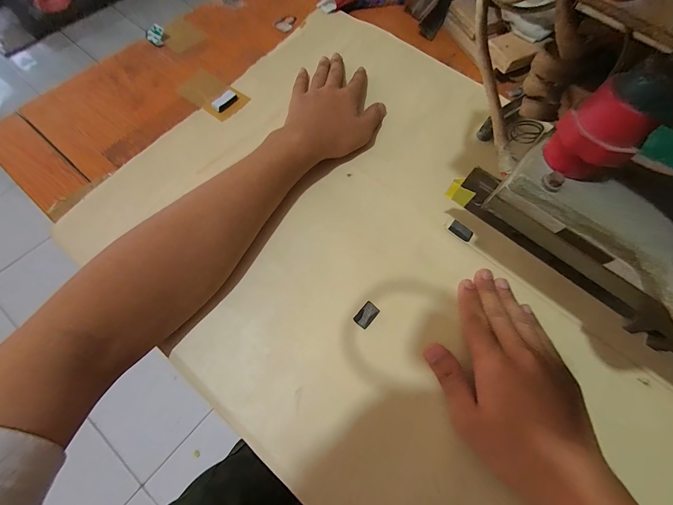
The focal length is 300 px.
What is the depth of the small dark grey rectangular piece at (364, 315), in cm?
26.9
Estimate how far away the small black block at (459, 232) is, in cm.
30.6
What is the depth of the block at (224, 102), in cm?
35.5
